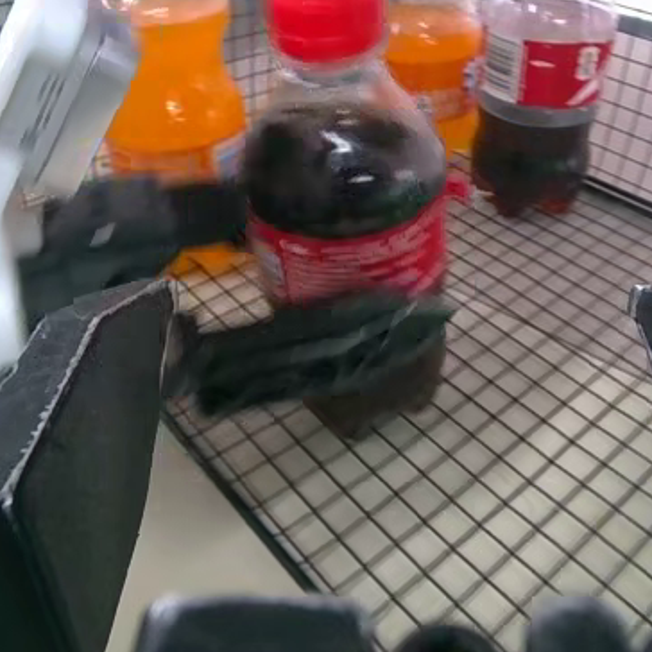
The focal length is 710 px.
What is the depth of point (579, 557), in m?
0.22
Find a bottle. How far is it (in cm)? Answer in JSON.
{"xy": [549, 13], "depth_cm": 31.6}
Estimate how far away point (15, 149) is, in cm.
14.8
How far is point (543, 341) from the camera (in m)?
0.30
